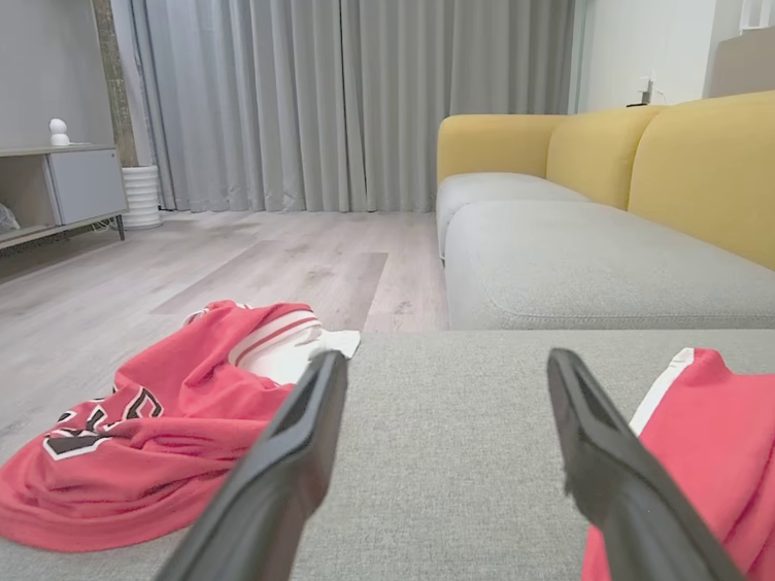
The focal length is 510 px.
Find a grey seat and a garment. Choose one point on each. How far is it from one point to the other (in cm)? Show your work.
Grey seat: at (558, 264), depth ≈ 84.9 cm
Garment: at (109, 483), depth ≈ 24.9 cm
Gap in the image plane ≈ 40.3 cm
Depth gap = 84.9 − 24.9 = 60.0 cm
Straight-line distance = √(gap in the image plane² + depth gap²) = √(40.3² + 60.0²) = 72.3 cm
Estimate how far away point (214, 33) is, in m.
3.346
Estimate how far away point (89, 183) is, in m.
2.400
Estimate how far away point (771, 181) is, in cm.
97.8
